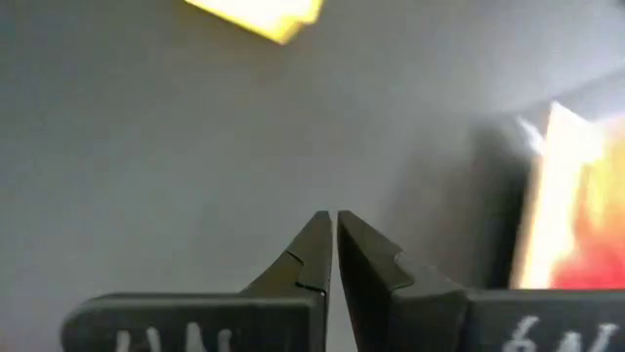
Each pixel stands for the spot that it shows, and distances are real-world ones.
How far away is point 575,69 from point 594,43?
6.5 centimetres

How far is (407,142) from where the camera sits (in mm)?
299

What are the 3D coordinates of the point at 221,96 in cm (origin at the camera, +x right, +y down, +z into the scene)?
(-7.1, -6.1, 25.0)

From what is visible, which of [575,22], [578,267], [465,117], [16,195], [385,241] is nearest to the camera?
[385,241]

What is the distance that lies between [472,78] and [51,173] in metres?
0.383

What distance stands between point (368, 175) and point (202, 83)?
156 mm

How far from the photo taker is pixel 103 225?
0.209m

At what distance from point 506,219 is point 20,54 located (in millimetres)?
425

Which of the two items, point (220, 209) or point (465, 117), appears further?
point (465, 117)

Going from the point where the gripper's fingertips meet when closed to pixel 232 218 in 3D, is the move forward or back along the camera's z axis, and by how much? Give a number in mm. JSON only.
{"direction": "forward", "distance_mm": 127}

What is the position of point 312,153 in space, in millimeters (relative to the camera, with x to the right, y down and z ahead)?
(0, -18, 266)

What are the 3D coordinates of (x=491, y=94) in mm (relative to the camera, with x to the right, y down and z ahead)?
(198, -88, 348)

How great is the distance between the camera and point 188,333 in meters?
0.035

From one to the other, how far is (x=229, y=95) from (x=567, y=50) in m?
0.435

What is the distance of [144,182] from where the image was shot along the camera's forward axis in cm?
22.1

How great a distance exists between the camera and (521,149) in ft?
1.138

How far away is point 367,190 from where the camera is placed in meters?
0.276

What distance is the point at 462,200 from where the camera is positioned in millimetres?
307

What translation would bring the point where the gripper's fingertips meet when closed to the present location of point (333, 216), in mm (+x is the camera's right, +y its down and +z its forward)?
(7, 16, 152)

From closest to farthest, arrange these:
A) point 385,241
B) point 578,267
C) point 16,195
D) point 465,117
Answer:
point 385,241 → point 16,195 → point 578,267 → point 465,117

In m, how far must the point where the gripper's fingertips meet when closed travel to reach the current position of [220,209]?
0.148

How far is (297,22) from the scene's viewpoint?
11.01 inches

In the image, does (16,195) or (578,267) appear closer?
(16,195)

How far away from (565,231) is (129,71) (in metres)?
0.388

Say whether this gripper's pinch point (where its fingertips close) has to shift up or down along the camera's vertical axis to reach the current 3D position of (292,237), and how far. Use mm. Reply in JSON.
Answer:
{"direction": "down", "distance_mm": 30}

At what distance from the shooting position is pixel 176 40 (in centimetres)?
24.6

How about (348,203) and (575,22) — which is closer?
(348,203)
